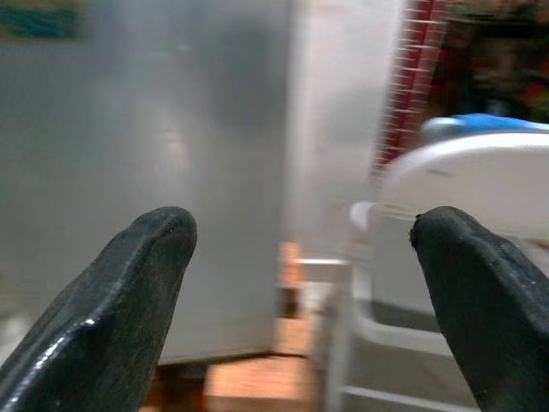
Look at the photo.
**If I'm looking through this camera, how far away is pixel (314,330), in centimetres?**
It's about 90.4 cm away.

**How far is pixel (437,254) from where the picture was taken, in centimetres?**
Roughly 9.0 cm from the viewpoint.

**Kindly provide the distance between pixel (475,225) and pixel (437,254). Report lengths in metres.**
That's roughly 0.012 m.

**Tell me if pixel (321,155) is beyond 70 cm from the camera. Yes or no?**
yes

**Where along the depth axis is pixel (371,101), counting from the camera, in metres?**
0.881 m.

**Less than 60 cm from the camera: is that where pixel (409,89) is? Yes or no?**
no

